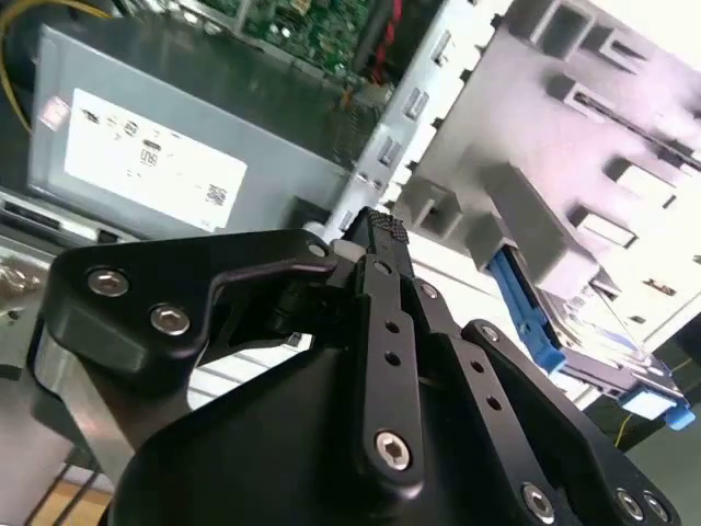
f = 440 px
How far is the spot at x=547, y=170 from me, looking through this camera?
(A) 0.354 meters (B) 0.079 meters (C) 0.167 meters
A
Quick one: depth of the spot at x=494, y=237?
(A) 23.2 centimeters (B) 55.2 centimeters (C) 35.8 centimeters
C
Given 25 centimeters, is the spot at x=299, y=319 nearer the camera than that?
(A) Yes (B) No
A
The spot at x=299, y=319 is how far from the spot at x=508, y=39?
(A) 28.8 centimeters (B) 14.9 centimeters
A
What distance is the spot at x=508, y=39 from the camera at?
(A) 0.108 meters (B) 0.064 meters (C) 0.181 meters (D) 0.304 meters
D
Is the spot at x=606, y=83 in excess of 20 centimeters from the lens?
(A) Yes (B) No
A
